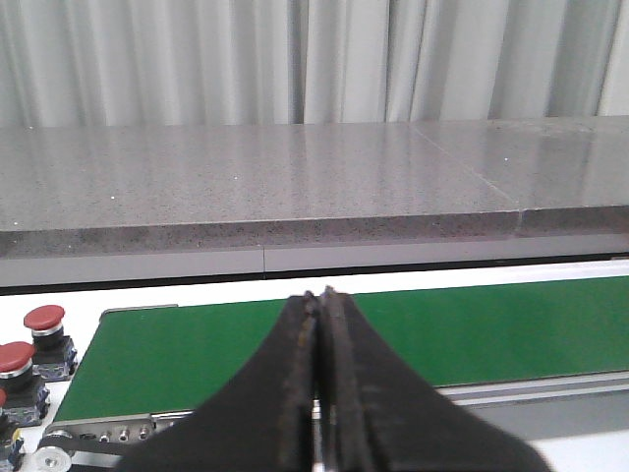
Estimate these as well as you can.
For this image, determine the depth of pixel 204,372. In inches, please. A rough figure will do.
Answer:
17 inches
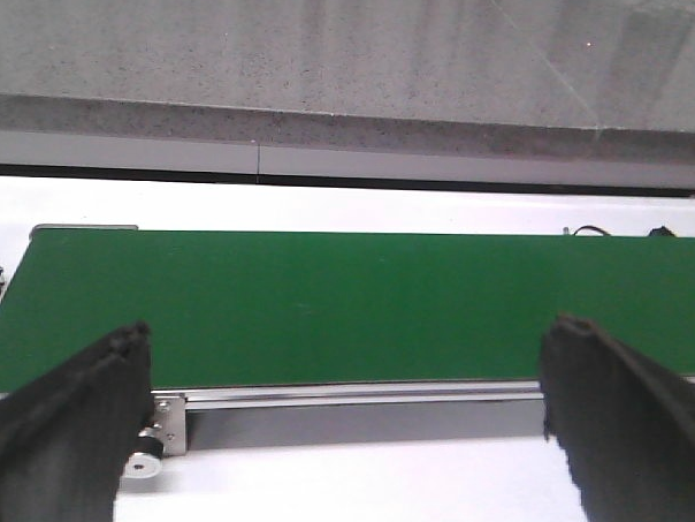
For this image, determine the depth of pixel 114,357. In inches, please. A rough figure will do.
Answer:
4 inches
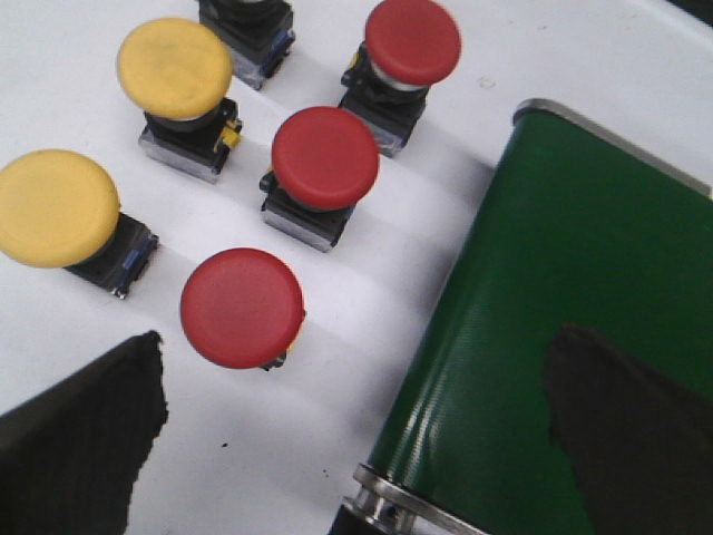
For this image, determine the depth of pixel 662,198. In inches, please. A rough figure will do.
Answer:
8 inches
